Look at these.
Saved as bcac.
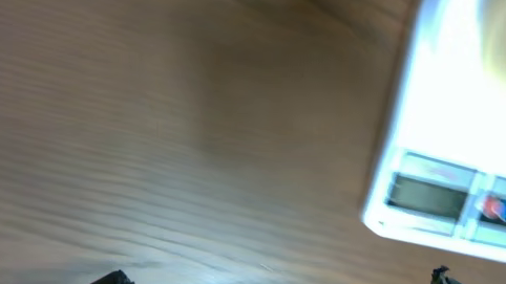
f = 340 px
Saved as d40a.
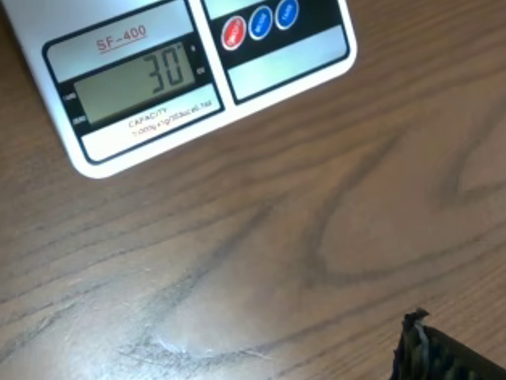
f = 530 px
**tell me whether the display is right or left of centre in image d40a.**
left

